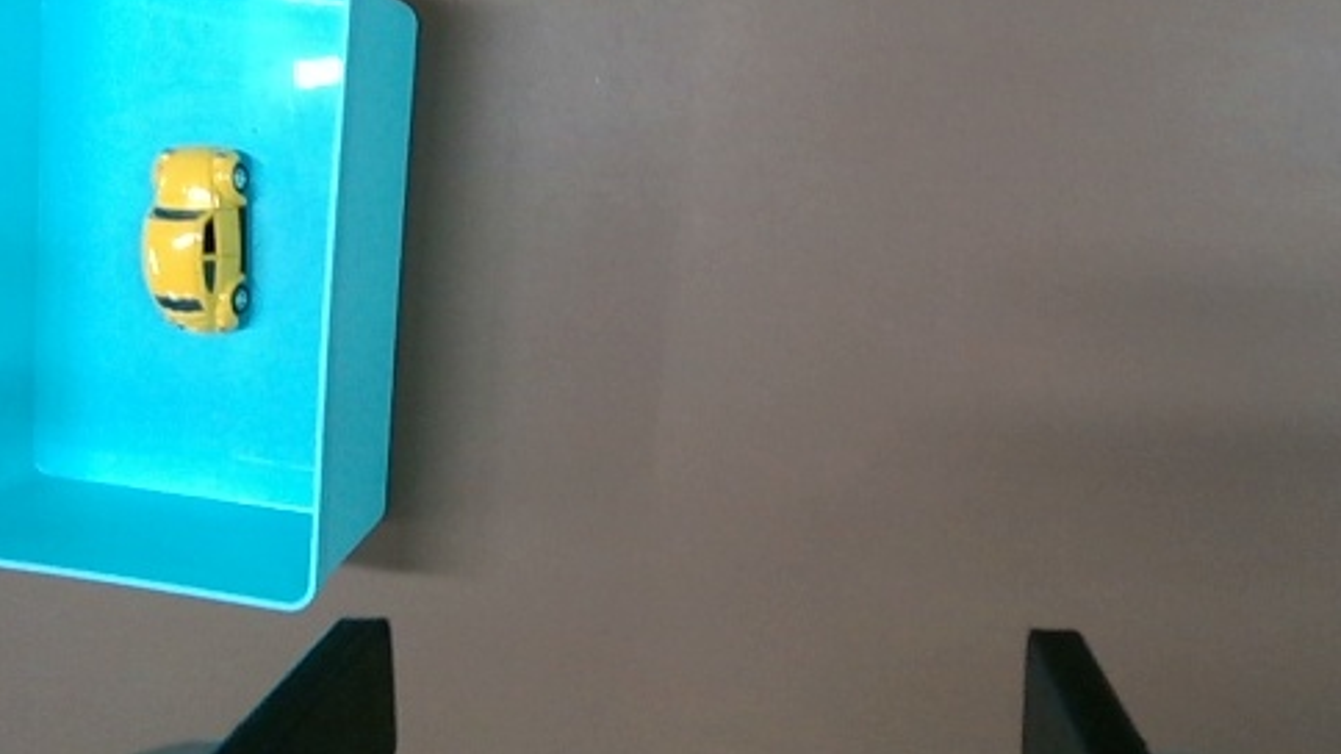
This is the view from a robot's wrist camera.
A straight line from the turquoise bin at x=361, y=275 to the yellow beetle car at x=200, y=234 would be 0.110 metres long.
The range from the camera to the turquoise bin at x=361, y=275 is 0.544 metres.
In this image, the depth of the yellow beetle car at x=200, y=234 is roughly 0.579 metres.
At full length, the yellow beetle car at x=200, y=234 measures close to 0.101 metres.
